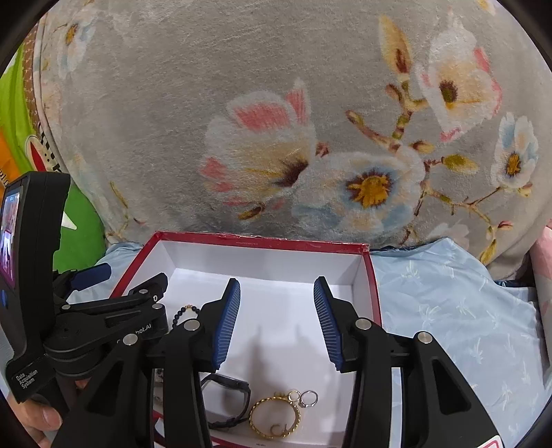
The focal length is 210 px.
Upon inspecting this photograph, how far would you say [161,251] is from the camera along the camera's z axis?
32.9 cm

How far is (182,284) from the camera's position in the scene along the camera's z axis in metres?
0.34

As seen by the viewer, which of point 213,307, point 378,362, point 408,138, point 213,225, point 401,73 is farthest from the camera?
point 213,225

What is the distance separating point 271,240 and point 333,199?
11.9cm

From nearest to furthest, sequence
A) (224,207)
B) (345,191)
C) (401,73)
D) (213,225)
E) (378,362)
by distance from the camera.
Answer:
(378,362) < (401,73) < (345,191) < (224,207) < (213,225)

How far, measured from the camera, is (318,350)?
0.804 feet

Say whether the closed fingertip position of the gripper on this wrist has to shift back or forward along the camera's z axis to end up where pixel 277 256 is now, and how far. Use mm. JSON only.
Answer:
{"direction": "forward", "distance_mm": 169}

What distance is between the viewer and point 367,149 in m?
0.25

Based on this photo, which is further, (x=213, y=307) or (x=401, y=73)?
(x=401, y=73)

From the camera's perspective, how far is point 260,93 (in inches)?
8.58

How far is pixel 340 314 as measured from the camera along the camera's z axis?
85 millimetres

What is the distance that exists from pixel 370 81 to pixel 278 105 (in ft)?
0.39

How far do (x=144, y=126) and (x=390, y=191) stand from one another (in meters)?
0.39

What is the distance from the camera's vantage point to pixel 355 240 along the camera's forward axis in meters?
0.37

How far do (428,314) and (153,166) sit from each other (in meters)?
0.52

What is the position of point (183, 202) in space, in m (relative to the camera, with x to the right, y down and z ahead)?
(-0.173, -0.053, 0.364)

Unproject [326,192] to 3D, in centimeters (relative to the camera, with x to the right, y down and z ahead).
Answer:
(7.5, -5.9, 31.7)

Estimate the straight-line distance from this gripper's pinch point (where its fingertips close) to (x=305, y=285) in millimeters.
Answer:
207

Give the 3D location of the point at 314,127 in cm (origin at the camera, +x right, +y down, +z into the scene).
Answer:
(4.8, -13.3, 24.8)

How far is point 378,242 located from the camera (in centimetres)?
37.2

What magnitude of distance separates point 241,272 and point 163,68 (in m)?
0.33

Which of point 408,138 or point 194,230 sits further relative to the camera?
point 194,230

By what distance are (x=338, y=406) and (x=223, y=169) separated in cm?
35.7

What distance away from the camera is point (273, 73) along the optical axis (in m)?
0.20

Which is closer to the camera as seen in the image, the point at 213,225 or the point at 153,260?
the point at 153,260

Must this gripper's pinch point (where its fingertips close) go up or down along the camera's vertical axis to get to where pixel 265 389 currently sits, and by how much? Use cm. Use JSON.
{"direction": "down", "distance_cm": 15.5}

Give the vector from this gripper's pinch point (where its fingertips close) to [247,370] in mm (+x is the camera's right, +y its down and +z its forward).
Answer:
(-38, 140, 98)
